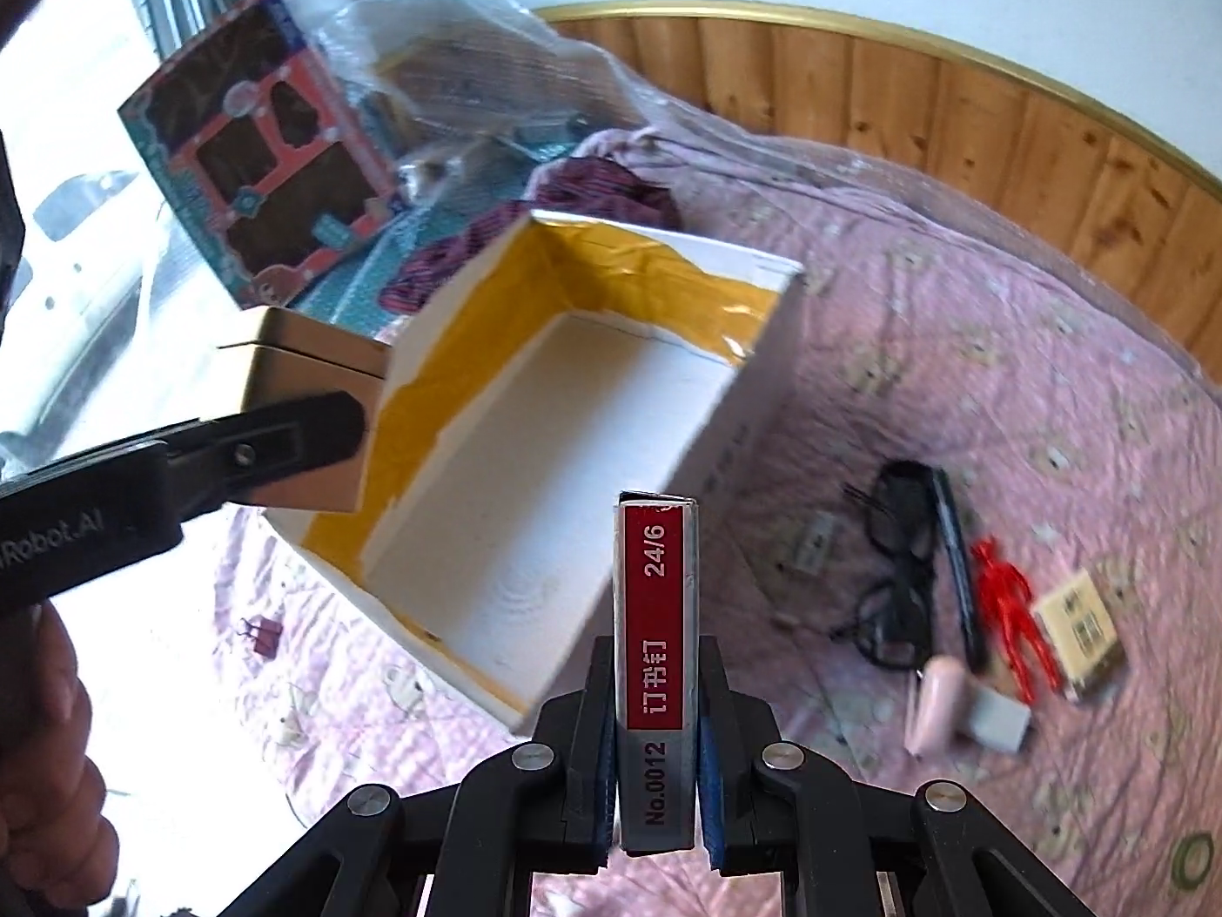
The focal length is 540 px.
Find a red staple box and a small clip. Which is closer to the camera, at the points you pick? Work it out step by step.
Red staple box: at (658, 635), depth ≈ 9.3 cm
Small clip: at (262, 635), depth ≈ 36.5 cm
Compare the depths: 9.3 < 36.5
Answer: red staple box
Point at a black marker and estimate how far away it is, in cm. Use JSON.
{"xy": [956, 565], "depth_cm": 30.5}
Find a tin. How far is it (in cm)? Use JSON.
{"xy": [301, 363], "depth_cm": 11.2}
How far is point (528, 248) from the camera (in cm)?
38.6
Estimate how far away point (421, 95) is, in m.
0.553
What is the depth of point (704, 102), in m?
0.520
